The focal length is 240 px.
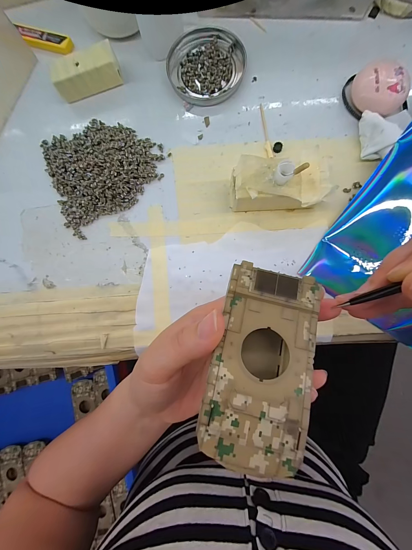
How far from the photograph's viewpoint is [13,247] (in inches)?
9.66

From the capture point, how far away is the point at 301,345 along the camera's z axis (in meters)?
0.122

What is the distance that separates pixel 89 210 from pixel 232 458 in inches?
9.18

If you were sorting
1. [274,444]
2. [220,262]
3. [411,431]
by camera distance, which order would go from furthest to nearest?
[411,431]
[220,262]
[274,444]

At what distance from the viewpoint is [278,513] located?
0.578 feet

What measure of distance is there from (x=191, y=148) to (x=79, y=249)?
0.503 ft

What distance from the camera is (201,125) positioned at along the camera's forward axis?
24.2 cm

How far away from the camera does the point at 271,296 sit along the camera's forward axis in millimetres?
128

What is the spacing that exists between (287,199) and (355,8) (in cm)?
22.8

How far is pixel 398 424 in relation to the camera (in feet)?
2.986

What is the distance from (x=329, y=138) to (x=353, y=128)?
23 millimetres

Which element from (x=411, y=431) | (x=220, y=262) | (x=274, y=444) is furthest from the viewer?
(x=411, y=431)

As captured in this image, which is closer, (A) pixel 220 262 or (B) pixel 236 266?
(B) pixel 236 266

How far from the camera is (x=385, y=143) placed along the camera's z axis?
0.698ft

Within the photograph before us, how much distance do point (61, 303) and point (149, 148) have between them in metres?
0.177

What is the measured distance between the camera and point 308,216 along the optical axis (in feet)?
0.747

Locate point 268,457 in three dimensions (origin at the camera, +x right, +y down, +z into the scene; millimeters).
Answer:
(29, 84, 109)

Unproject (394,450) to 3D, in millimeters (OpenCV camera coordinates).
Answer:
(730, 679, 915)

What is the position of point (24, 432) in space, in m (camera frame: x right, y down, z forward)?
(-0.482, 0.416, 0.627)

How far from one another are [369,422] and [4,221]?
56.7 centimetres

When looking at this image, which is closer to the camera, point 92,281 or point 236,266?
point 236,266

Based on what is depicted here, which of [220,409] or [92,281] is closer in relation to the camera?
[220,409]

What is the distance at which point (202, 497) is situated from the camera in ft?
0.606
